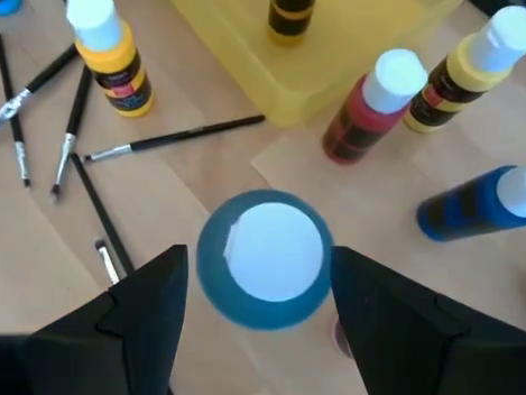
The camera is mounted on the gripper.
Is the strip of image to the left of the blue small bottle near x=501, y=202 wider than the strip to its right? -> yes
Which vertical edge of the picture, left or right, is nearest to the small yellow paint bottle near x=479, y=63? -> right
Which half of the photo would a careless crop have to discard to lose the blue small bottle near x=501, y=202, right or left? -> right
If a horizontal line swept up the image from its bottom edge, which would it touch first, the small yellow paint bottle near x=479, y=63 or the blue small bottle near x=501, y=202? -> the blue small bottle
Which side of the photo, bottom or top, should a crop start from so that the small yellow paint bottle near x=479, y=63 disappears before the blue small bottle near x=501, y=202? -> top
